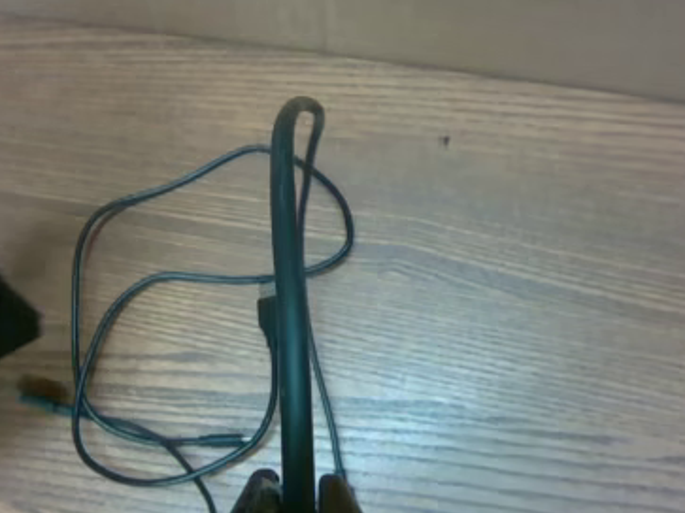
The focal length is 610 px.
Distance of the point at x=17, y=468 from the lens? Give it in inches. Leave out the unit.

15.1

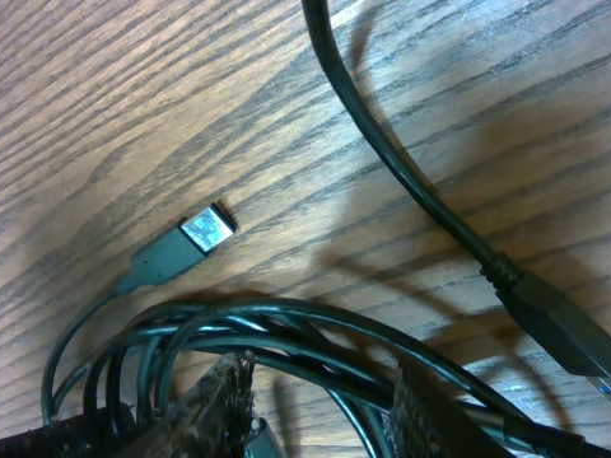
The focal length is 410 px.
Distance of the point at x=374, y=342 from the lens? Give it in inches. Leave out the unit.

5.0

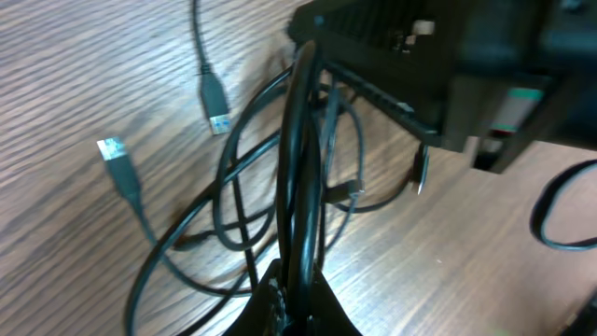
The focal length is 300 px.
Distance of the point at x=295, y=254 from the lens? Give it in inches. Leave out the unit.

2.9

